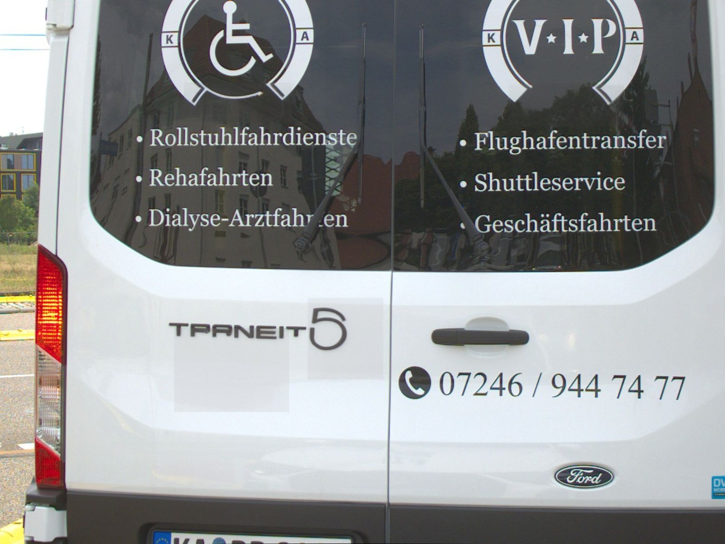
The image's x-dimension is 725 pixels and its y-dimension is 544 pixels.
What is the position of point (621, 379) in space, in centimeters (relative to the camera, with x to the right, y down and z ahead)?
(63, 26, 381)

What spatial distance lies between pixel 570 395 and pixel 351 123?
0.85 meters

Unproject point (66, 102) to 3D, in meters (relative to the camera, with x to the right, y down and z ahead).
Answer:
(-0.77, -0.44, 4.02)

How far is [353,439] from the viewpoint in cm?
383

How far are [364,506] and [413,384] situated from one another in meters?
0.32

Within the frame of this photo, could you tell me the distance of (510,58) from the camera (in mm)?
3786

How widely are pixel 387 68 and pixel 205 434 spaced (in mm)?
1015

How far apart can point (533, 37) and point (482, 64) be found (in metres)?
0.15

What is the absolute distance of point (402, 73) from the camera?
3.76 metres

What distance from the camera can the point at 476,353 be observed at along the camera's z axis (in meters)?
3.73

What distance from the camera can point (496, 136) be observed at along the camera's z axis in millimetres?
3843

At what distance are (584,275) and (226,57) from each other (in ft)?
3.41

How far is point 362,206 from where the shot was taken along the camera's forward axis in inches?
151

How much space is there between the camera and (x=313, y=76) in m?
3.89

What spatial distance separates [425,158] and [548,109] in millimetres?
319

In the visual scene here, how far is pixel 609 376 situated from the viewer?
375 cm

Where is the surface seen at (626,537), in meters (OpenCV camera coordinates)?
(0.63, 0.63, 3.70)

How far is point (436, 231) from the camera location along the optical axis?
3828mm
